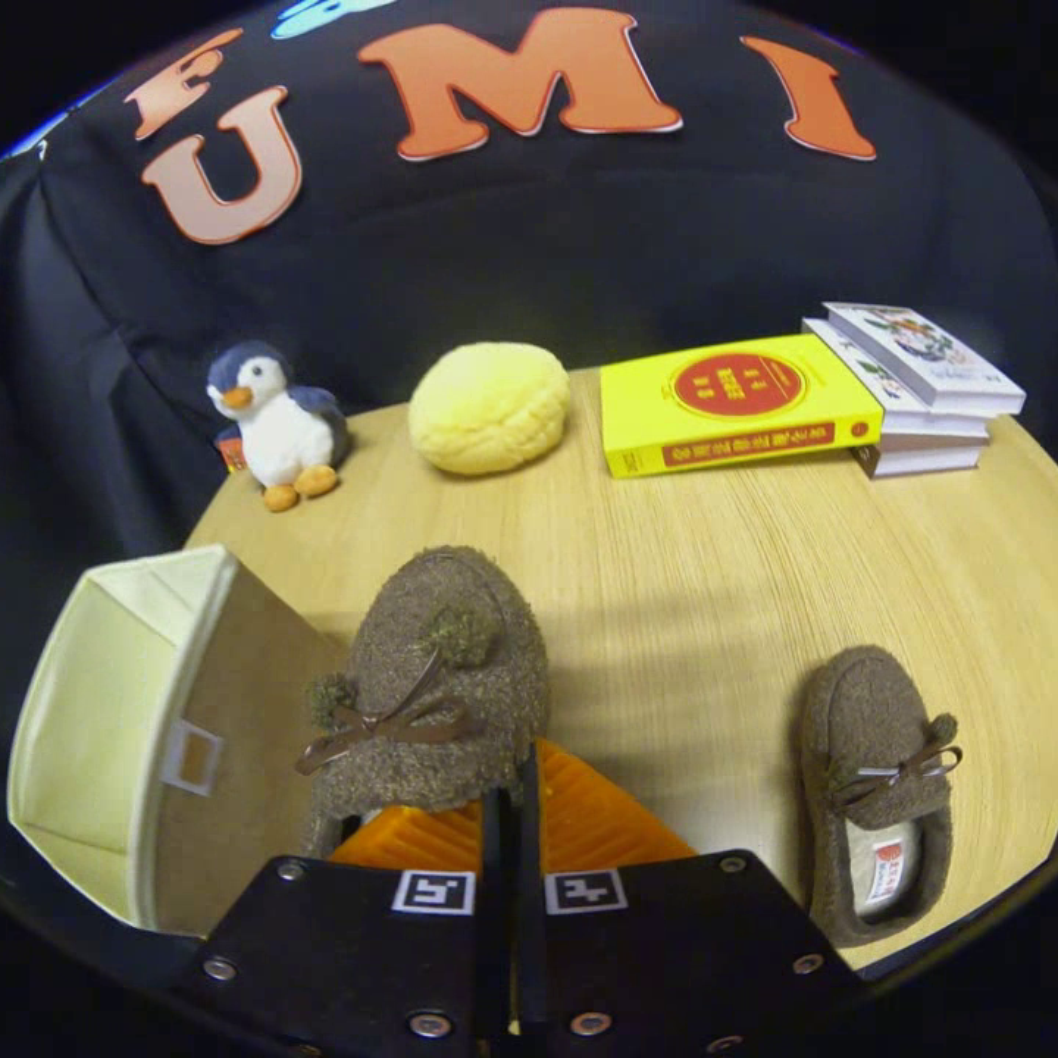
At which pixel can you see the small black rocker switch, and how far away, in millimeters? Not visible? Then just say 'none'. none
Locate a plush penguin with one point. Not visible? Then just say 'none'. x=275, y=425
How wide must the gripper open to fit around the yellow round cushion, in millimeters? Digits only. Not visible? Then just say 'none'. 156
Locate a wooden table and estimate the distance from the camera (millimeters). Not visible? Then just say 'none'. x=706, y=589, 334 millimetres
